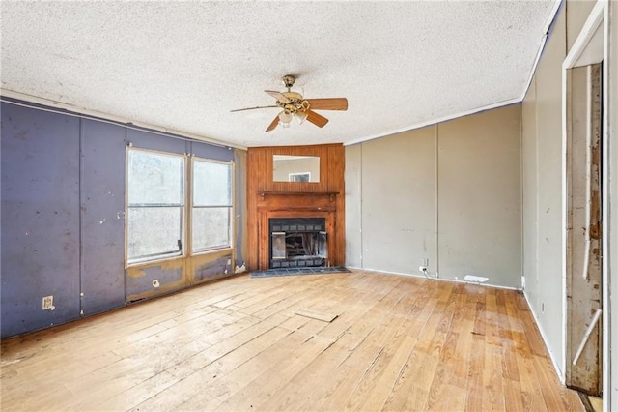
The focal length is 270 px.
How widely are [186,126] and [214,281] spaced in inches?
98.3

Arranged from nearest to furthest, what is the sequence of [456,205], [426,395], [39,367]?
[426,395] < [39,367] < [456,205]

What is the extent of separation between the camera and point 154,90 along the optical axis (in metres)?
2.75

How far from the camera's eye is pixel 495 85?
9.93ft

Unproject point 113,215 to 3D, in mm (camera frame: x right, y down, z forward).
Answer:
(-2484, 117, 3430)

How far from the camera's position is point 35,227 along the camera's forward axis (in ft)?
9.21

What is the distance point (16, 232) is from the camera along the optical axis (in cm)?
269

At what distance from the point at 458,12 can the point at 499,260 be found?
331 cm

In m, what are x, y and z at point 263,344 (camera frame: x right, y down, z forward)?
(-0.41, 1.23, 2.40)

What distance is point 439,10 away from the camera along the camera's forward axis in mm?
1743

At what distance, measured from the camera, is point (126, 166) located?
3.55m

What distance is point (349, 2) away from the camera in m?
1.65

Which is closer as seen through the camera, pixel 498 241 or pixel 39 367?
pixel 39 367

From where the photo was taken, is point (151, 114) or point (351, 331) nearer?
point (351, 331)

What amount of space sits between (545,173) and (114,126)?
467 cm

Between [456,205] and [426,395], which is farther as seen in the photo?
[456,205]

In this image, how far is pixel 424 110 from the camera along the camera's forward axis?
3.69 m

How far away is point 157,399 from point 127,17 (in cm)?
245

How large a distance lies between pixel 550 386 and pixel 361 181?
12.4ft

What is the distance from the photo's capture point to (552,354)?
209cm

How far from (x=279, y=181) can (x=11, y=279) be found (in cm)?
371

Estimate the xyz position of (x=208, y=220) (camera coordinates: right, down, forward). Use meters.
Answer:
(-1.74, 0.26, 4.65)

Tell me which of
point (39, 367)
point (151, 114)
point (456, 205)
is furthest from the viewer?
point (456, 205)
